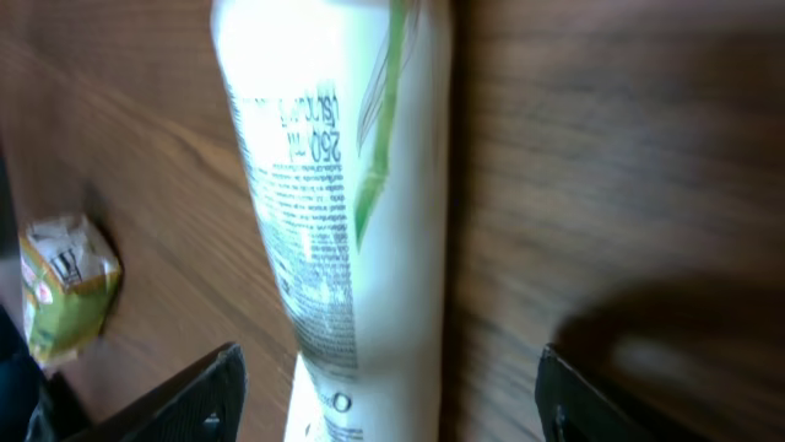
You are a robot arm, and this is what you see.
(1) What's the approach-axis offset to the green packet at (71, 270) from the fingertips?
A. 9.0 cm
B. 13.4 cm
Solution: B.
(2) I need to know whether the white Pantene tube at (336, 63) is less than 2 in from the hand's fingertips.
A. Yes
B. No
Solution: B.
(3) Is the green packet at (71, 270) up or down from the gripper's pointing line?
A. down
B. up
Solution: A.
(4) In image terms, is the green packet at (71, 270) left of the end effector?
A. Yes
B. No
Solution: A.
